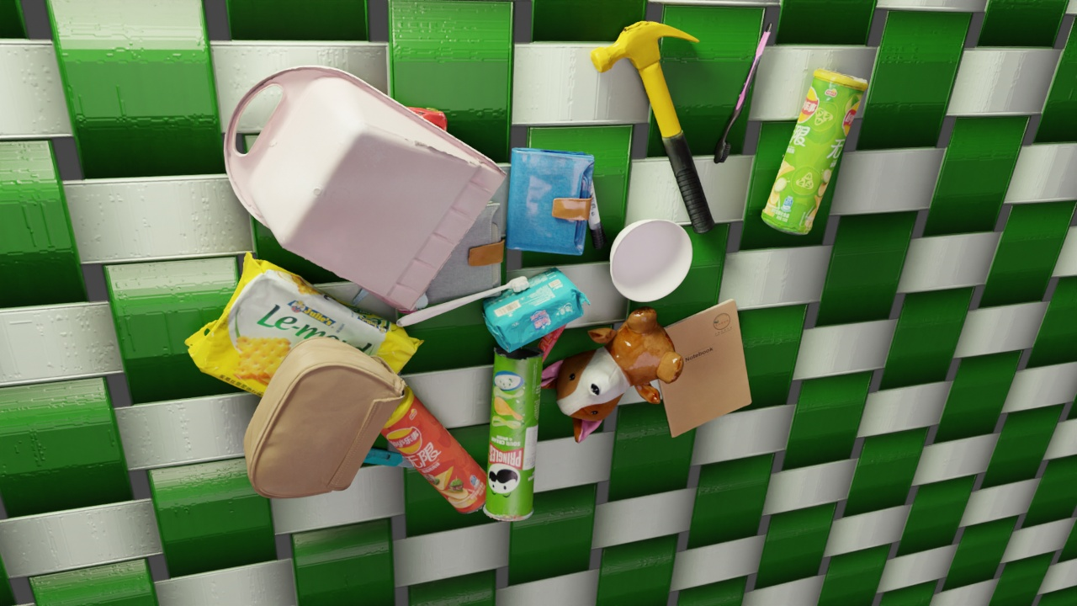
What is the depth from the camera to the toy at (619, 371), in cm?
109.3
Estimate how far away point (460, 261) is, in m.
0.97
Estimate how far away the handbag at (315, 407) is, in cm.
92.0
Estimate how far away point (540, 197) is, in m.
0.96
